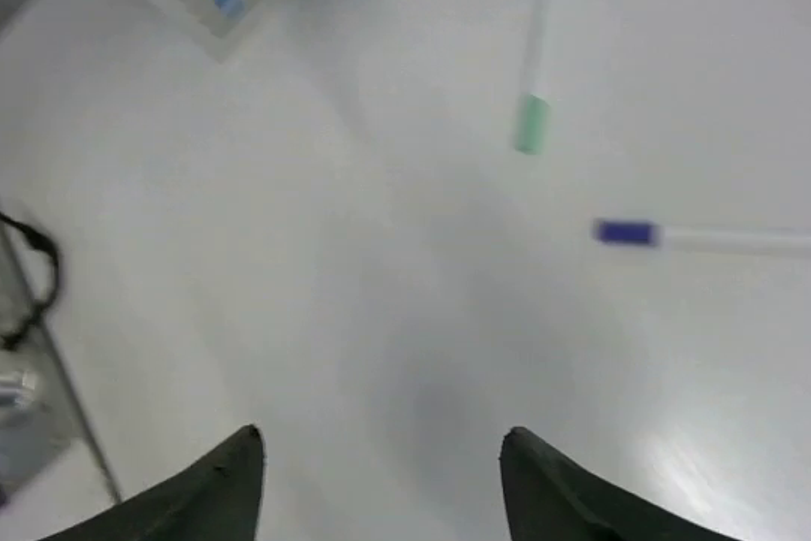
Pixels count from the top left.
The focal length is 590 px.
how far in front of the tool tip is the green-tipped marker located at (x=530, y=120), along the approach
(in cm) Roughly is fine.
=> 25 cm.
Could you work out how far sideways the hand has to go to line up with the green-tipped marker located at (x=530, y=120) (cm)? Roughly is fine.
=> Right by 9 cm.
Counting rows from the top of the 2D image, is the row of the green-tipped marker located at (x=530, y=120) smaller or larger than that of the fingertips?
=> Smaller.
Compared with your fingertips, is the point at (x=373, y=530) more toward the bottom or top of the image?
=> Bottom.
